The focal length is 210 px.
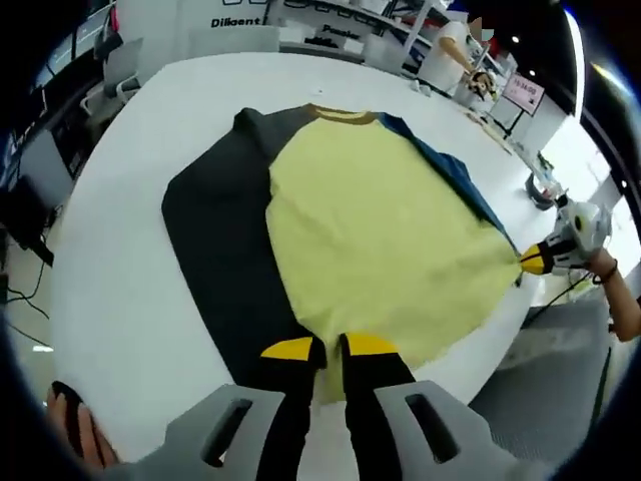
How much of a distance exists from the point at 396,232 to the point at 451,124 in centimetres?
69.5

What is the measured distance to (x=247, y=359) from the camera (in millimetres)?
124

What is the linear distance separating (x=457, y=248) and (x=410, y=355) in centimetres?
15.3

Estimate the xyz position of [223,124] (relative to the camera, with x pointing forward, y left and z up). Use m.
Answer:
(0.254, 0.150, 0.170)

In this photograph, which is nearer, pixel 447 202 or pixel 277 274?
pixel 277 274

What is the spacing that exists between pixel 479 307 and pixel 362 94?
55.0cm

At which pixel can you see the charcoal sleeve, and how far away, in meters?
(225,257), 0.156 meters

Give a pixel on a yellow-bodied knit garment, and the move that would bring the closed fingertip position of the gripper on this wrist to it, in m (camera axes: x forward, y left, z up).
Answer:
(381, 230), offset (0.085, -0.059, 0.060)

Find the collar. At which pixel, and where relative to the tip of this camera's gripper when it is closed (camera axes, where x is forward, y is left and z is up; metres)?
[341,114], offset (0.212, -0.031, 0.277)

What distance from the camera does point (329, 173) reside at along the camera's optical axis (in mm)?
236

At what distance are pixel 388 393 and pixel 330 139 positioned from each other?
298 millimetres

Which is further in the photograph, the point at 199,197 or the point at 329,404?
the point at 199,197

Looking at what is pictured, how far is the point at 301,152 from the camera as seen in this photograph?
24.6cm

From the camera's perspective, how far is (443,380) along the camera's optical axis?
14.5cm

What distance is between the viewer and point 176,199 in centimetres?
16.5

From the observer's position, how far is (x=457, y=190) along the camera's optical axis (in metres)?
0.30

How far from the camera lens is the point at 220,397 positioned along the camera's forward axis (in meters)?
0.05

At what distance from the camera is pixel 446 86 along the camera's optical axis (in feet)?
3.49

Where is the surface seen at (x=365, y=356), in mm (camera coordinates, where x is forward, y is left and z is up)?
(80, -17, -49)

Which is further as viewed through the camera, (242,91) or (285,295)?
(242,91)

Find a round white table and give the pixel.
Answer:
[130, 252]
